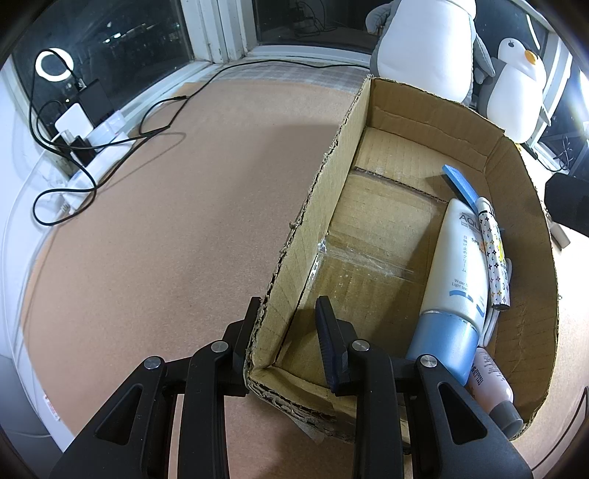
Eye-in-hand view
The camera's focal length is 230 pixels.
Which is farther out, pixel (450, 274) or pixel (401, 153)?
pixel (401, 153)
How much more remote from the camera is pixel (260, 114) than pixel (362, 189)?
2.8 inches
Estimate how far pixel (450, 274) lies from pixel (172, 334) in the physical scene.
7.1 inches
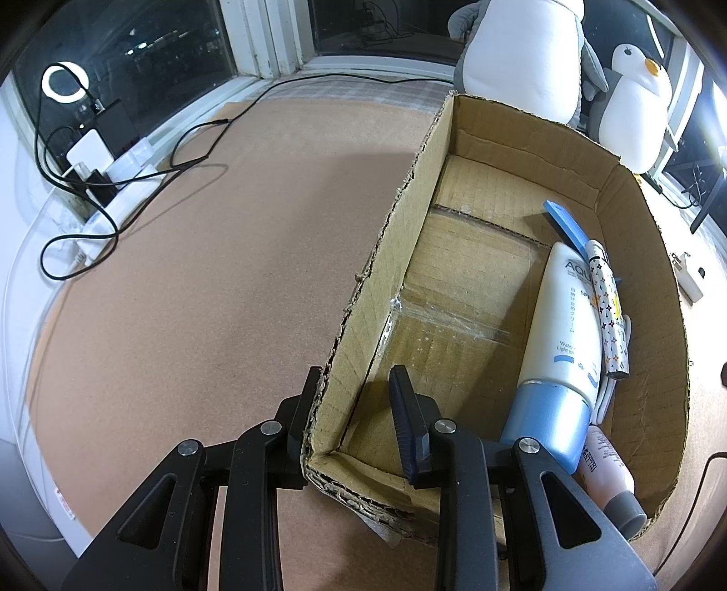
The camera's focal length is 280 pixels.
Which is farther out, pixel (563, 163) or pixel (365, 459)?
pixel (563, 163)
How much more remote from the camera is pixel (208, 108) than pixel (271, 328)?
6.6 inches
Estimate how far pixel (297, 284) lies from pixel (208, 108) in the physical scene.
15.5 inches
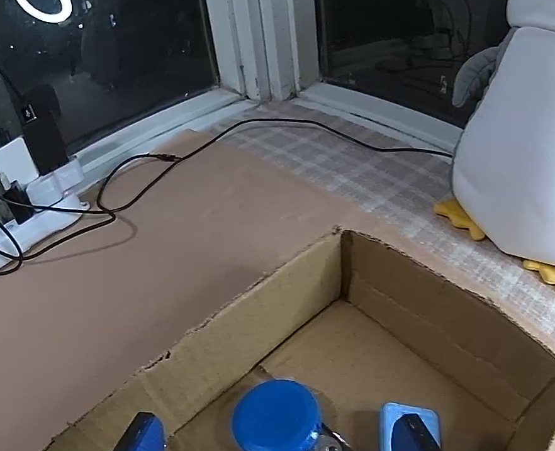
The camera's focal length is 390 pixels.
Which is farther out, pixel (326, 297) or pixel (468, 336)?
pixel (326, 297)
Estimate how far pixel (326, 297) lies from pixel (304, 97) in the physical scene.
15.9 inches
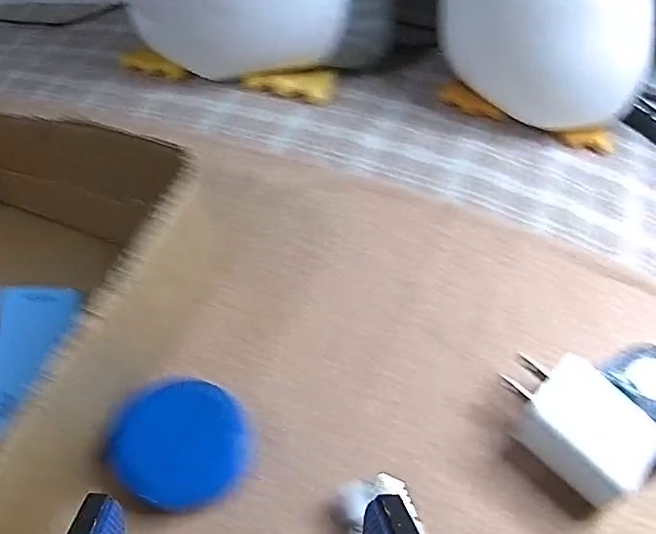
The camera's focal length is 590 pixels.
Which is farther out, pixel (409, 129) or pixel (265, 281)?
pixel (409, 129)
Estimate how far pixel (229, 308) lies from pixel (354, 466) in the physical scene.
3.4 inches
